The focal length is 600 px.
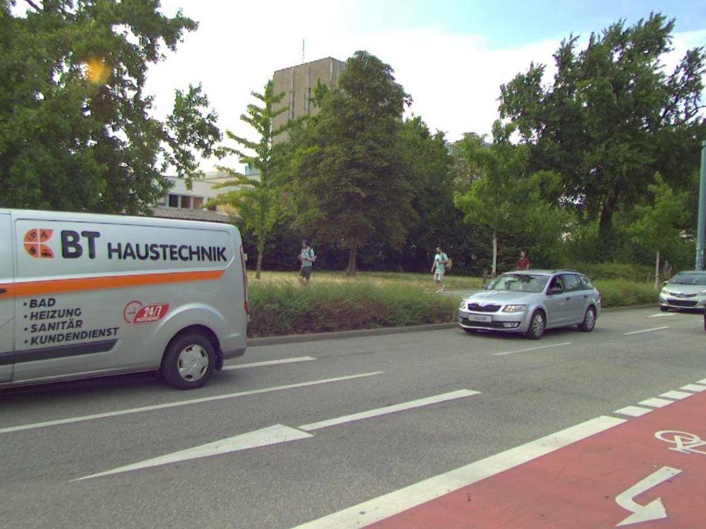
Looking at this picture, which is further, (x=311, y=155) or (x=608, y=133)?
(x=608, y=133)

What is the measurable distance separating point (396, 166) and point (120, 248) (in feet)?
79.5

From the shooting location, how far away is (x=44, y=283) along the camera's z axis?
5670 millimetres

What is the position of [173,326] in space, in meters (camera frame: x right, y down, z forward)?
(-2.05, 0.68, 6.73)

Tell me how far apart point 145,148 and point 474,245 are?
28.3m

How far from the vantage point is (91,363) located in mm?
6045

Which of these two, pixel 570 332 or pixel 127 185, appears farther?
pixel 127 185

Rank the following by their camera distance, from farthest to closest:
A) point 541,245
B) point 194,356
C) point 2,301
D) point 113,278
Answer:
point 541,245 > point 194,356 > point 113,278 > point 2,301

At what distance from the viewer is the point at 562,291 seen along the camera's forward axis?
14.2 m

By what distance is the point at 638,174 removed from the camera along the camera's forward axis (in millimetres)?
43843

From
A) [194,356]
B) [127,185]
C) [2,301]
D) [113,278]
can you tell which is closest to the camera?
[2,301]

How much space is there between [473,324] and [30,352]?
981 centimetres

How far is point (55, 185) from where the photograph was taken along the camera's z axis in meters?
13.5

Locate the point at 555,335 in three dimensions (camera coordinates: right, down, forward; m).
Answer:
(4.40, 1.49, 13.82)

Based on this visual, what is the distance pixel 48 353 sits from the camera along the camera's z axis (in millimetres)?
5682

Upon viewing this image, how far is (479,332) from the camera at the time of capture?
13700 millimetres

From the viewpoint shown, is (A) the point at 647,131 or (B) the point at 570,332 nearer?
(B) the point at 570,332

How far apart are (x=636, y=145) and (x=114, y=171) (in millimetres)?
34489

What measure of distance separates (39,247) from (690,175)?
2011 inches

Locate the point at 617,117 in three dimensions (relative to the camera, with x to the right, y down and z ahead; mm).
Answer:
(17977, -9688, 43524)

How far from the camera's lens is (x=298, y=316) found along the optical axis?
473 inches

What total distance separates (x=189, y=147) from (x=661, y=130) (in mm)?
34564

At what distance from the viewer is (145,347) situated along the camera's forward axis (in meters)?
6.51
